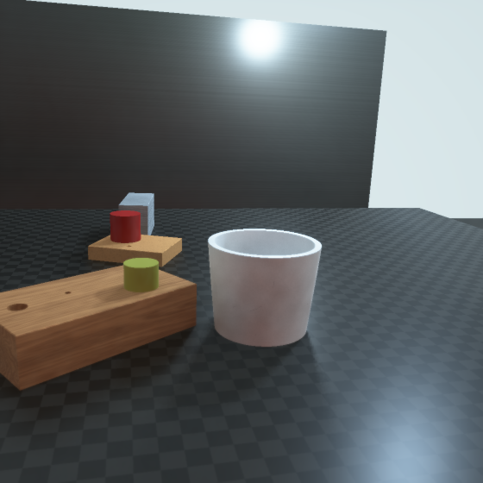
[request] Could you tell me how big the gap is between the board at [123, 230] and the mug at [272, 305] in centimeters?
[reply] 10cm
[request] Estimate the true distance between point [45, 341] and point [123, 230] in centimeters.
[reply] 27cm
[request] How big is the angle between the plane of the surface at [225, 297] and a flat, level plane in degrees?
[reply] 84°
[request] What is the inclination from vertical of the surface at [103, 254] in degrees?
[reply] 0°
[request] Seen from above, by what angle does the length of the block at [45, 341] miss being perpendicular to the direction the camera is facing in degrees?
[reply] 47°
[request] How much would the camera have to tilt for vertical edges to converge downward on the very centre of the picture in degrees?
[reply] 76°
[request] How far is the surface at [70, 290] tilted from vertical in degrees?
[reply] 88°
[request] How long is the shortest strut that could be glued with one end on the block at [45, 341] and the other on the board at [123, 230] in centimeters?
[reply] 10cm
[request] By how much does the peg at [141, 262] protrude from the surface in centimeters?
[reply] 2cm
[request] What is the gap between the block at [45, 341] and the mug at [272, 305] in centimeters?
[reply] 1cm
